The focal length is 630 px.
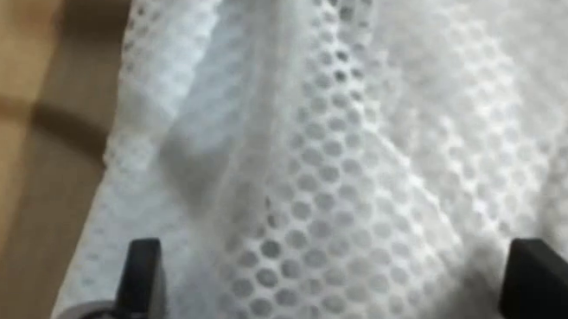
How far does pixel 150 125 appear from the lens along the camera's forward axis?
0.17 meters

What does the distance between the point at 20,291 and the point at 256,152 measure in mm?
81

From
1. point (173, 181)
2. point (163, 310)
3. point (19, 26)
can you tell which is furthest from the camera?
point (19, 26)

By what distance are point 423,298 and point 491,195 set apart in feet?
0.11

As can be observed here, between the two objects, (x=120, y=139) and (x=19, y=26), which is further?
(x=19, y=26)

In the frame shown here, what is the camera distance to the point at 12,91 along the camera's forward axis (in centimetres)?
18.6

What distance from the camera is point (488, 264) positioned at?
163 mm

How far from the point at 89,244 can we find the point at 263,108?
0.06 metres

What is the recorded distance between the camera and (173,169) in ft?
0.54

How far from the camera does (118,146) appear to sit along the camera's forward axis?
0.17 meters

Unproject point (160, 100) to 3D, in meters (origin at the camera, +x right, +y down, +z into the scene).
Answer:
(-0.034, -0.016, 0.170)

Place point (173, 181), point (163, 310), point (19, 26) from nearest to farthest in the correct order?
point (163, 310) < point (173, 181) < point (19, 26)

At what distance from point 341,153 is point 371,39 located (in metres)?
0.04

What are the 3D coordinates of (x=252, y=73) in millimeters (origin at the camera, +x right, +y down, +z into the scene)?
(-9, -22, 167)

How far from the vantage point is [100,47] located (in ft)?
0.65

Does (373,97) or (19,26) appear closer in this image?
(373,97)

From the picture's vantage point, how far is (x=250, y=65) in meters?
0.17

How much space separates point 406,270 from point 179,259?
0.180 ft

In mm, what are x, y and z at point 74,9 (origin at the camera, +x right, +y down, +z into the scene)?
(-66, -47, 198)

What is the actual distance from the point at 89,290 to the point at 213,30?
0.08m

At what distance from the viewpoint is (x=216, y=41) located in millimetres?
175

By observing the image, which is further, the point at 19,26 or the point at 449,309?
the point at 19,26

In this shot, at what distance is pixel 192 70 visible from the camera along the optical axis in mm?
173
